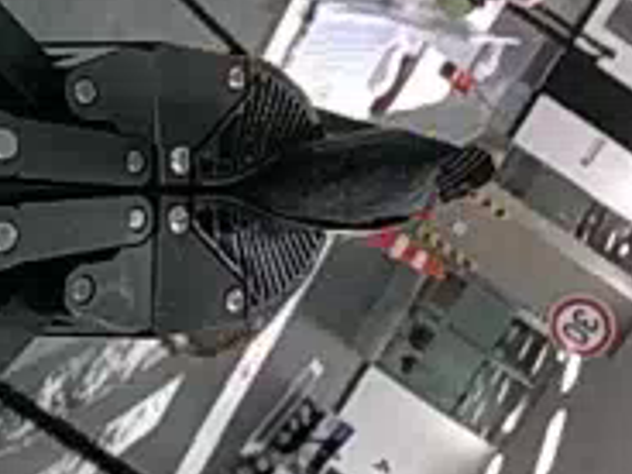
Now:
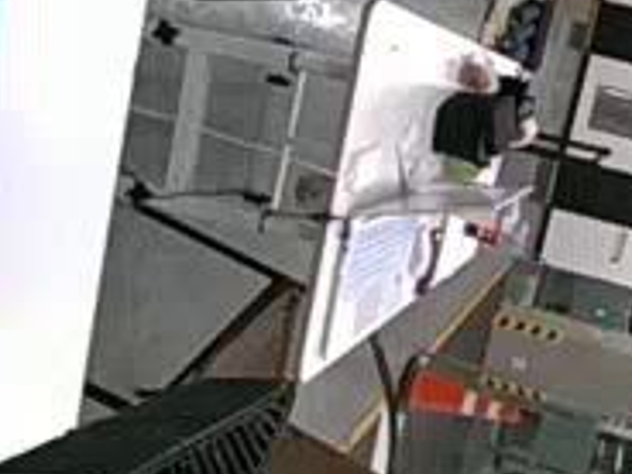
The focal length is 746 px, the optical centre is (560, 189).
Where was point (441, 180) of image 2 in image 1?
[430, 6]
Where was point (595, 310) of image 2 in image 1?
[549, 205]
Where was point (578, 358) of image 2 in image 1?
[517, 242]
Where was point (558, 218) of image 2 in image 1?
[544, 104]
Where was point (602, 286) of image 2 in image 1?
[564, 184]
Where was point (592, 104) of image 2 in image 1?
[614, 5]
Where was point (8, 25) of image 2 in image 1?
out of view
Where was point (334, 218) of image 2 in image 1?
out of view
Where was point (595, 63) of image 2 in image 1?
out of view
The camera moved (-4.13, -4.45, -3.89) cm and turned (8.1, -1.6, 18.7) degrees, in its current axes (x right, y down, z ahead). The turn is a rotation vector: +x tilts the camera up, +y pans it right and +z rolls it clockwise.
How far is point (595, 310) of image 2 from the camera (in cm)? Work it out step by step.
Match in image 1: (549, 205)
Lens distortion: small
Without the rotation = (549, 205) rotated by (-8.1, 1.6, -18.7) degrees = (593, 309)
Parallax in x = 593 - 595 = -2 px, too small to triangulate
Depth ≈ 993.4 cm
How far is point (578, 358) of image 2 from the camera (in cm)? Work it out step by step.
Match in image 1: (517, 242)
Lens distortion: small
Without the rotation = (517, 242) rotated by (-8.1, 1.6, -18.7) degrees = (574, 356)
Parallax in x = 574 - 578 = -4 px, too small to triangulate
Depth ≈ 795.5 cm
